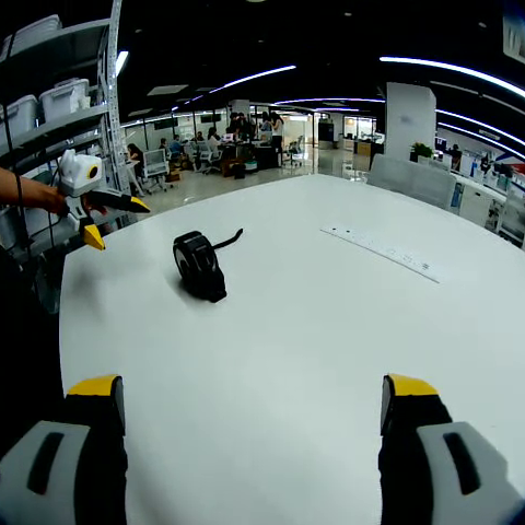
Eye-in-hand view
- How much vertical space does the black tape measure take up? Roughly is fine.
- I'd say 8 cm.
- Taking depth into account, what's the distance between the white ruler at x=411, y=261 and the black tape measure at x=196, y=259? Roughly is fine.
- Best guess: 40 cm.
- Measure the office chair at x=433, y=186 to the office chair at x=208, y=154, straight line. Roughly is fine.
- About 479 cm.
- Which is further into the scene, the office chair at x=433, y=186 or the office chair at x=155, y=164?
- The more distant is the office chair at x=155, y=164.
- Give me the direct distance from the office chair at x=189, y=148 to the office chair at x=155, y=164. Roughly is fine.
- About 194 cm apart.
